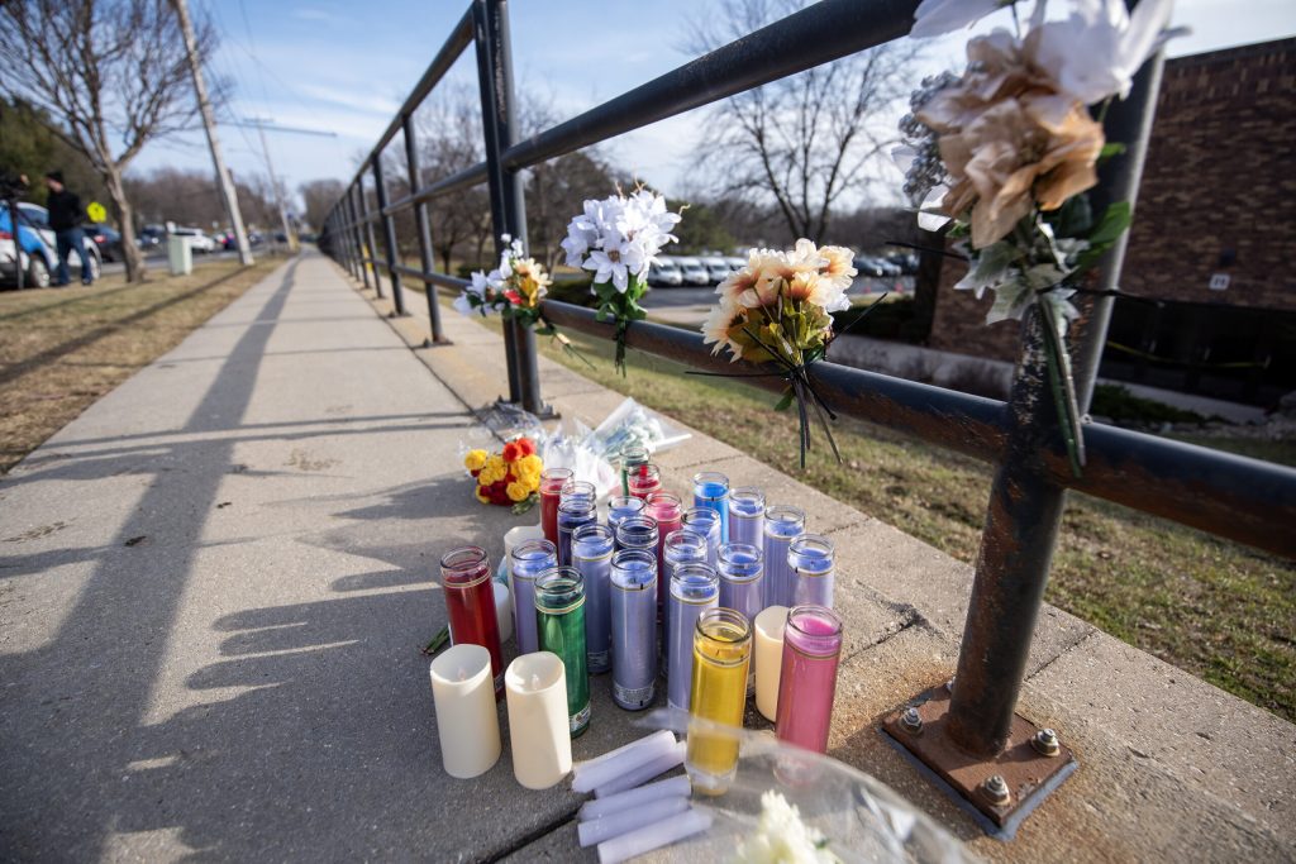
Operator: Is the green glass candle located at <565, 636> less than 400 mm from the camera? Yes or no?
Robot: no
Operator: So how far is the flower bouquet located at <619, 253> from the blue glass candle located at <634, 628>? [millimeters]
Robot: about 636 mm
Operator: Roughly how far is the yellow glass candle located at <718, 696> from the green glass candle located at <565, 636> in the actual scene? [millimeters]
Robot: about 193 mm
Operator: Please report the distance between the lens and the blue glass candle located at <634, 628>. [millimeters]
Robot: about 867 mm
